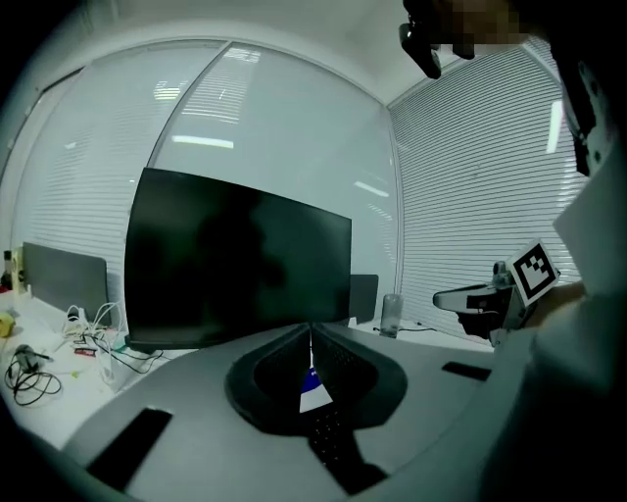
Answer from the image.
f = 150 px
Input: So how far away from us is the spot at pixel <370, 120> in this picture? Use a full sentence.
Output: From where the picture was taken, the spot at pixel <370, 120> is about 79.4 cm away.
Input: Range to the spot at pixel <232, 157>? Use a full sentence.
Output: The camera sees the spot at pixel <232, 157> at a depth of 47.6 cm.
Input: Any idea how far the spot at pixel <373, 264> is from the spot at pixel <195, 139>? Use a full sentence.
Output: Going straight from the spot at pixel <373, 264> to the spot at pixel <195, 139> covers 100.1 cm.
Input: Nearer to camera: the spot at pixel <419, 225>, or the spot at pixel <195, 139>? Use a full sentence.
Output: Looking at the spot at pixel <419, 225> and the spot at pixel <195, 139>, the camera sits closer to the spot at pixel <195, 139>.
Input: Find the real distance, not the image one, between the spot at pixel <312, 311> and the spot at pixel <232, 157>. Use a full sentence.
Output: The direct distance between the spot at pixel <312, 311> and the spot at pixel <232, 157> works out to 62.4 cm.
